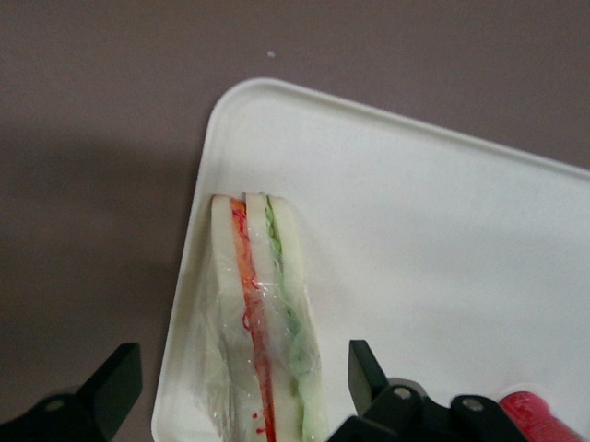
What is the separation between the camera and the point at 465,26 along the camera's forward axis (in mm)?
228

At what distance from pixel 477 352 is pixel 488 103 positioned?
18.5 centimetres

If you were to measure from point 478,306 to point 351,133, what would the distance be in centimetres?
16.2

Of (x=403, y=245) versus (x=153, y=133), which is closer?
(x=153, y=133)

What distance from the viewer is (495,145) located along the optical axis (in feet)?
0.809

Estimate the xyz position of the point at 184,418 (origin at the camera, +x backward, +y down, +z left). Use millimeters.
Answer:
(-251, 136, 80)

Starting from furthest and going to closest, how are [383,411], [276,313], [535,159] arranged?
[535,159]
[276,313]
[383,411]

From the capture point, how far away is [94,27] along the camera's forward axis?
200 millimetres

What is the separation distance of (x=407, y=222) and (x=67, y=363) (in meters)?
0.247

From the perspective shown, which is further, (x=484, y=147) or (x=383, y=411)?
(x=484, y=147)

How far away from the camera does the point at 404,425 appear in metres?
0.092

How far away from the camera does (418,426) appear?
96mm

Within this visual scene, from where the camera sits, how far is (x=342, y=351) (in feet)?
0.851

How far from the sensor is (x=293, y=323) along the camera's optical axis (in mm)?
171

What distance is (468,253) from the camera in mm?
260

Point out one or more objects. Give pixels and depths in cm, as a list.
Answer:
- tray (442, 238): 25.4 cm

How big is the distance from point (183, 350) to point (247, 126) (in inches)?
6.08

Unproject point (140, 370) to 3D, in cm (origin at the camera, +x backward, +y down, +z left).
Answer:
(-14.7, 6.0, 6.5)
